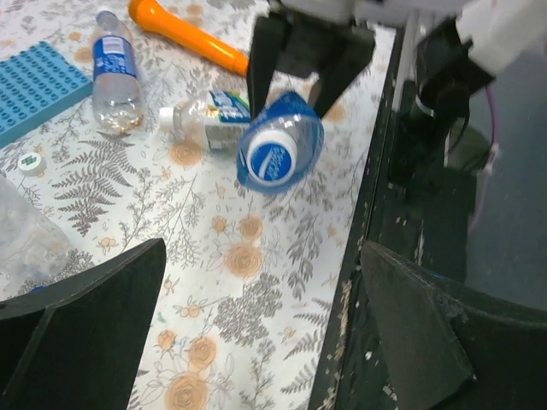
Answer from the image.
**Describe the bottle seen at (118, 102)'s position with the gripper's fingertips as the reference point: three values x, y, z in cm, camera axes x right, y down, z forward.**
(-19.0, -15.4, 28.0)

